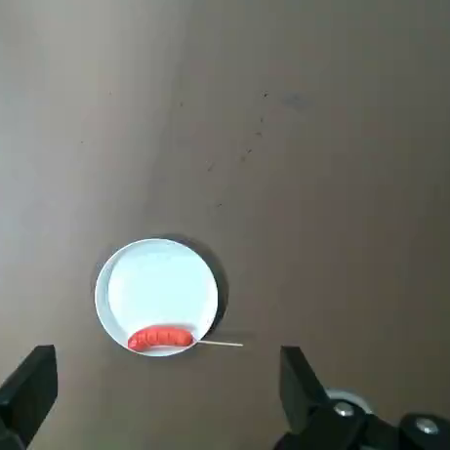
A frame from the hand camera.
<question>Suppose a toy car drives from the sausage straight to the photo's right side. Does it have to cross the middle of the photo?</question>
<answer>yes</answer>
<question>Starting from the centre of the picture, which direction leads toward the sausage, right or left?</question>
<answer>left</answer>
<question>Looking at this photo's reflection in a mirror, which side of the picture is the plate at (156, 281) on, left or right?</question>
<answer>right</answer>
